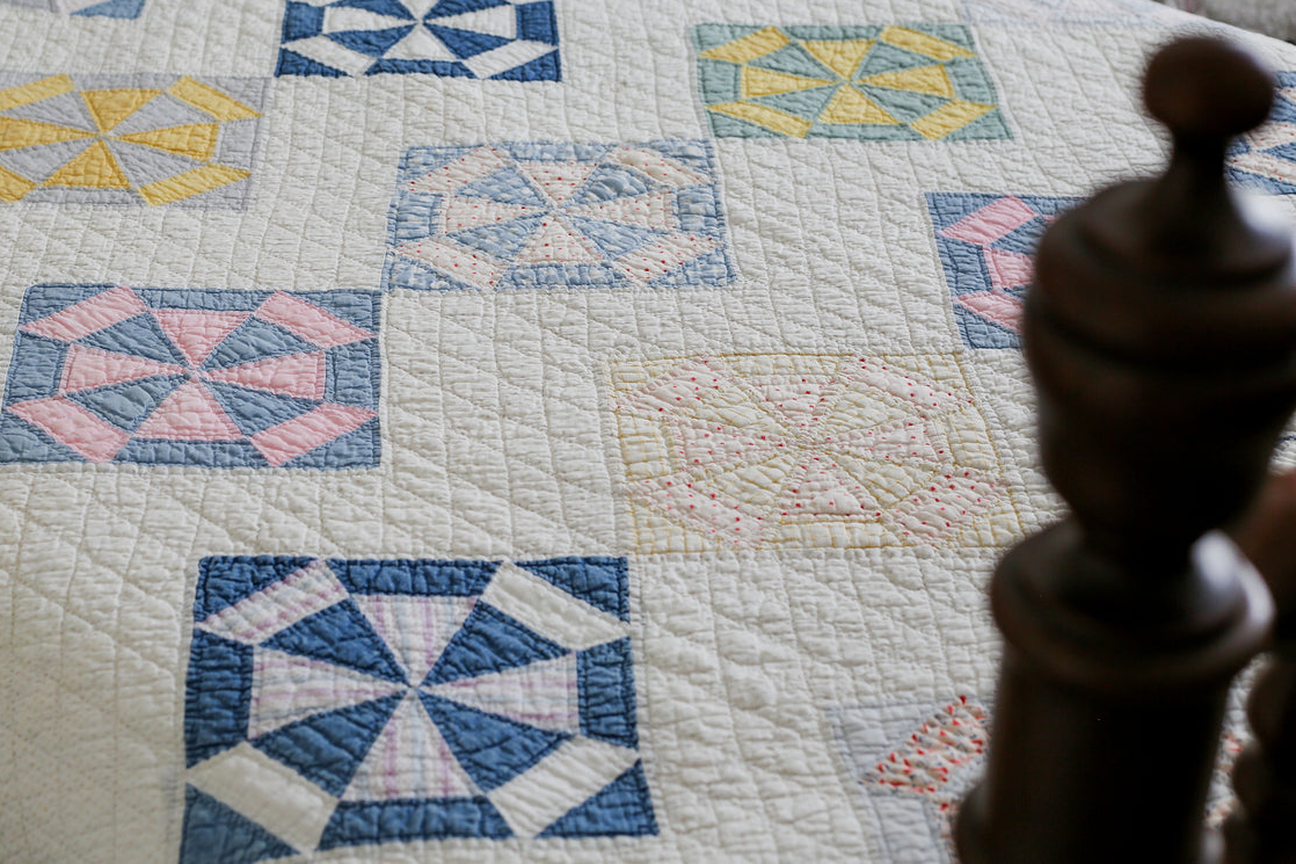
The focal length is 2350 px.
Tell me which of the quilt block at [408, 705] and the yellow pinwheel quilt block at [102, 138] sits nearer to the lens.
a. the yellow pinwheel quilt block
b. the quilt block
b
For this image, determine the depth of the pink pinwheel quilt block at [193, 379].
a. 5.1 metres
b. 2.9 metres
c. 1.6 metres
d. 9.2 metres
c
